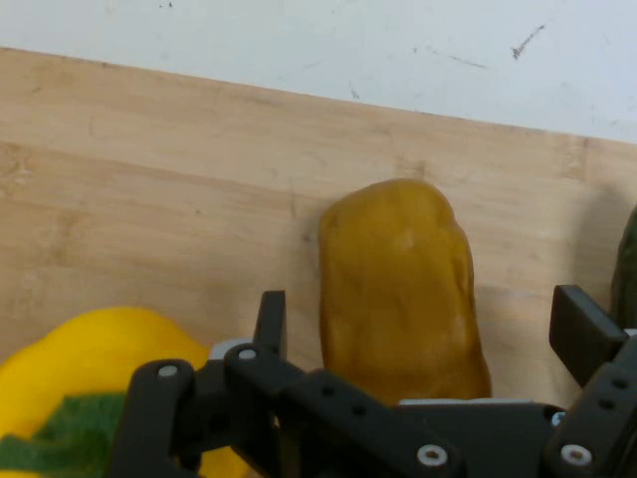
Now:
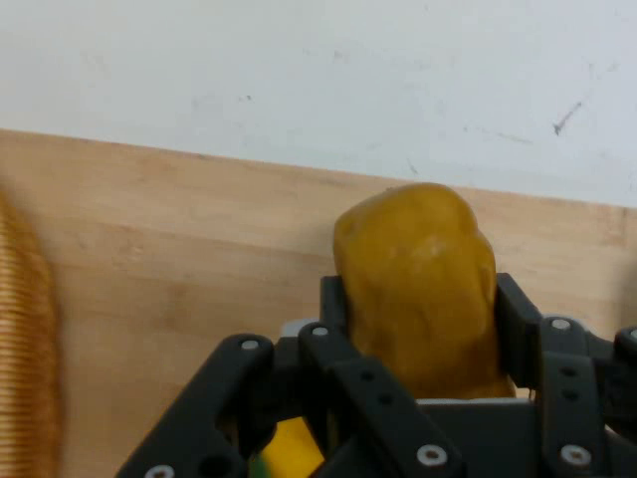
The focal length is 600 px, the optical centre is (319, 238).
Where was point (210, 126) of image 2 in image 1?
[120, 34]
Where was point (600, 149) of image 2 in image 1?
[561, 76]
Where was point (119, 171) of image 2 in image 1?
[9, 80]
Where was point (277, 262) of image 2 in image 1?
[189, 189]
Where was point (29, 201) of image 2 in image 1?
out of view
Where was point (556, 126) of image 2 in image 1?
[515, 50]
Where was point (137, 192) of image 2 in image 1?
[28, 104]
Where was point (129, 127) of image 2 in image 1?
[25, 32]
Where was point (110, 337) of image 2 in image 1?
out of view
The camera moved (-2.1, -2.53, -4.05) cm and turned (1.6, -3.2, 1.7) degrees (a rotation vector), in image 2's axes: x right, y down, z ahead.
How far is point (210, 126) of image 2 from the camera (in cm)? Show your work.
Same point in image 1: (120, 34)
Lens distortion: small
Corrected for the turn = (120, 34) rotated by (-1.6, 3.2, -1.7) degrees = (153, 61)
Parallax in y = 61 - 126 = -65 px
Pixels from centre = 61 - 238 = -177 px
Depth = (focal length * move down - pixels from centre * move ahead) / parallax = (600 * (-2.53) - (-177) * (-4.05)) / (-65) = (-1518 - 716.85) / (-65) = -2234.85 / (-65) = 34.4 cm
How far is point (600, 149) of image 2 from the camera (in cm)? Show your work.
Same point in image 1: (561, 76)
Lens distortion: small
Corrected for the turn = (561, 76) rotated by (-1.6, 3.2, -1.7) degrees = (594, 82)
Parallax in y = 82 - 149 = -67 px
Pixels from centre = 82 - 238 = -156 px
Depth = (focal length * move down - pixels from centre * move ahead) / parallax = (600 * (-2.53) - (-156) * (-4.05)) / (-67) = (-1518 - 631.8) / (-67) = -2149.8 / (-67) = 32.1 cm
